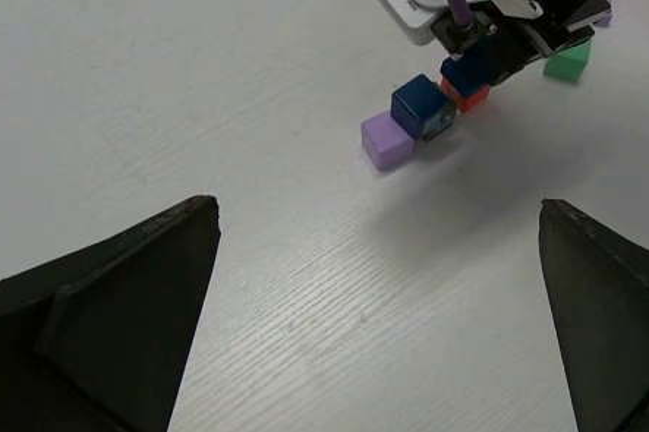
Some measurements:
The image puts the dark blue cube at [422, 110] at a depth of 15.7 inches.
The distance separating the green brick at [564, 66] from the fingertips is 14.4 inches.
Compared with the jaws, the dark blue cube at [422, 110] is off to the right.
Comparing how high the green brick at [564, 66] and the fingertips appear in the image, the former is higher.
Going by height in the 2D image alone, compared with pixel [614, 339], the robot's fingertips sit higher.
